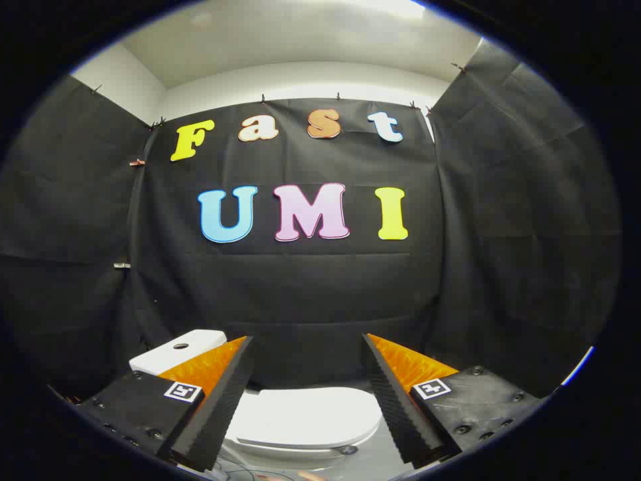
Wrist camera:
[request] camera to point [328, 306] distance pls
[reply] 0.952 meters or so.
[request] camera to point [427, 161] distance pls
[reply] 1.136 meters or so.
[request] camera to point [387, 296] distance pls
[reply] 0.977 meters or so.
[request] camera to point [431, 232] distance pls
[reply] 1.049 meters or so.
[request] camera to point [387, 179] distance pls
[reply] 1.102 meters or so.
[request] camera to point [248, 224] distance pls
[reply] 1.007 meters or so.
